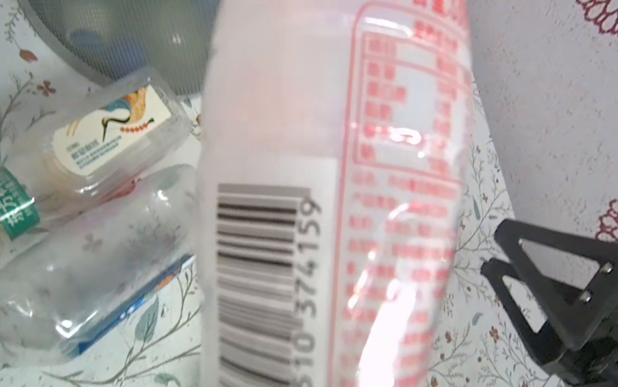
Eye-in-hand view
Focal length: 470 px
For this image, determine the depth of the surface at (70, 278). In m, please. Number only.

0.322

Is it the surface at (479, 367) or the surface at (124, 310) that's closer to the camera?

surface at (124, 310)

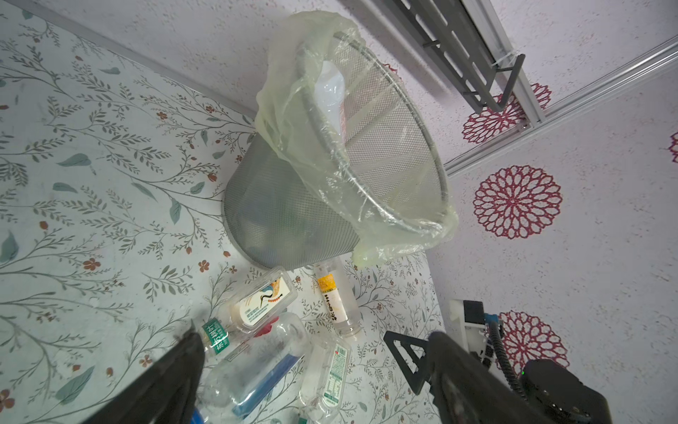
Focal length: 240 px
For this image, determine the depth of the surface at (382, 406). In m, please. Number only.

0.479

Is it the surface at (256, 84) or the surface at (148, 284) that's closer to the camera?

surface at (148, 284)

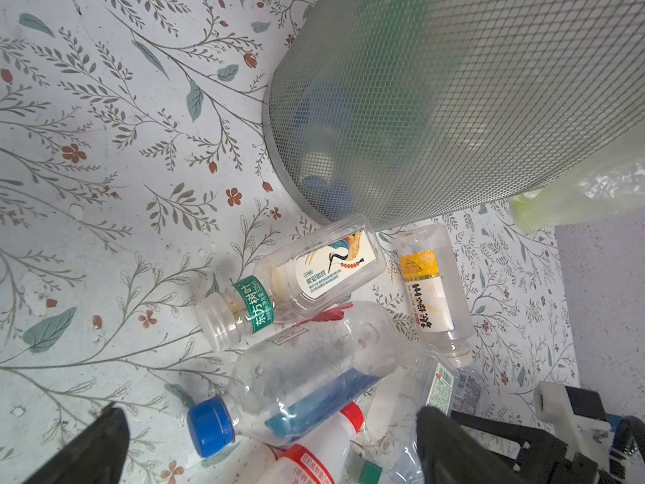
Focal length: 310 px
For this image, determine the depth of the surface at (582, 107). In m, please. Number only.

0.164

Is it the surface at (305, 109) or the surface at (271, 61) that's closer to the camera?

surface at (305, 109)

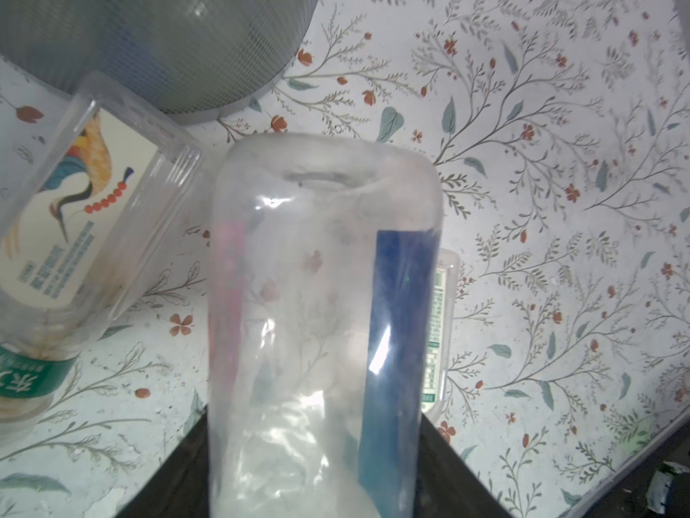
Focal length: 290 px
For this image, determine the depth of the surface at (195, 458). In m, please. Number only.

0.065

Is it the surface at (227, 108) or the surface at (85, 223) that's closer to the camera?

surface at (85, 223)

